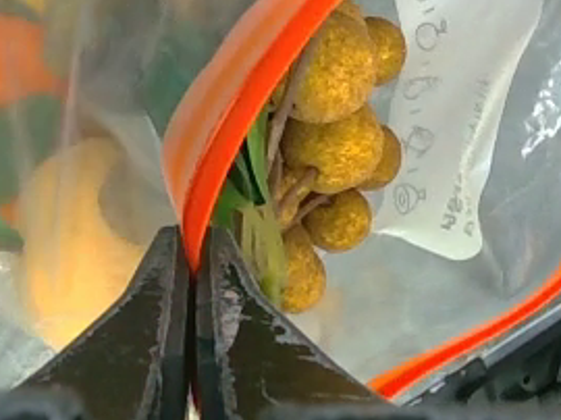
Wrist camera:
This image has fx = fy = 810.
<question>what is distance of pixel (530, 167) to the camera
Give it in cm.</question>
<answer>I'd estimate 51.6 centimeters.</answer>
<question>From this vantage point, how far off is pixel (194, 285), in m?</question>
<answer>Estimated at 0.116 meters.</answer>
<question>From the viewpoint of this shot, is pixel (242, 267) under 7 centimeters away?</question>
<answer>no</answer>
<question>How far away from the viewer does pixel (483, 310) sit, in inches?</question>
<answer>Approximately 20.4 inches.</answer>
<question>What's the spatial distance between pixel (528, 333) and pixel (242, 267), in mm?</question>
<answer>Looks like 461 millimeters.</answer>
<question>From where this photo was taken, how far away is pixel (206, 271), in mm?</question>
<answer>That's 119 millimeters.</answer>
